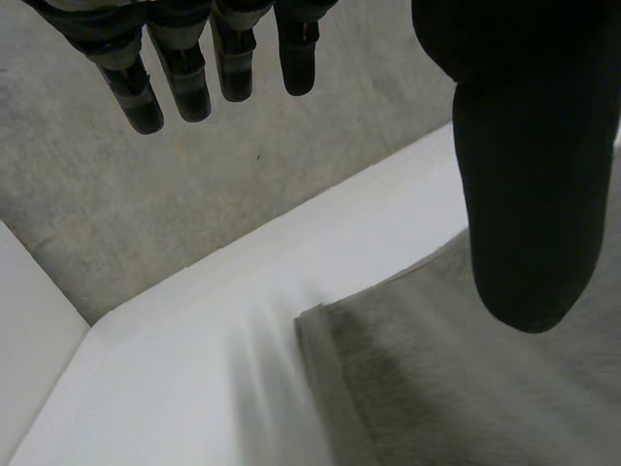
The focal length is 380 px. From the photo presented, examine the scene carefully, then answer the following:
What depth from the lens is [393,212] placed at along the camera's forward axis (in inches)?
17.22

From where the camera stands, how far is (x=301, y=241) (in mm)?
485

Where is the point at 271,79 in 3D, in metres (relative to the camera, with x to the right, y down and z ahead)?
(-0.060, -0.236, 0.571)

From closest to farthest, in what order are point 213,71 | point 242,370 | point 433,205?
1. point 242,370
2. point 433,205
3. point 213,71

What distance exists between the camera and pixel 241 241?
598 millimetres

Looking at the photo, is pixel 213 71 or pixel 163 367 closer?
pixel 163 367

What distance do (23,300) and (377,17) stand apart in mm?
635

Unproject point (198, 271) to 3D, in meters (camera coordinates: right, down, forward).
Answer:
(-0.167, 0.052, 0.563)

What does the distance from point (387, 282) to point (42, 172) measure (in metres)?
0.50

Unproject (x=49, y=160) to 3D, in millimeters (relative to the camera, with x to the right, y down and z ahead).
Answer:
(-361, -104, 521)

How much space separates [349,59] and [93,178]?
42.2 centimetres

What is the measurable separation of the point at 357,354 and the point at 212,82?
1.490ft

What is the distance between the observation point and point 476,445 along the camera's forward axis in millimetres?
175

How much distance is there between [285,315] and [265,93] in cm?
36.9

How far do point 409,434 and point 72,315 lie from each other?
0.53 metres

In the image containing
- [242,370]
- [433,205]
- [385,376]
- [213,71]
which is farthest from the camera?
[213,71]

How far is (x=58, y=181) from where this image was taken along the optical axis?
0.53m

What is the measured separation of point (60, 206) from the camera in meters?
0.54

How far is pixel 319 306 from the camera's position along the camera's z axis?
334 millimetres

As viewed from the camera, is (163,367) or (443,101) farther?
(443,101)

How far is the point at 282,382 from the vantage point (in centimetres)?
26.9

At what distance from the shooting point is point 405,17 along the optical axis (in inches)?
23.59
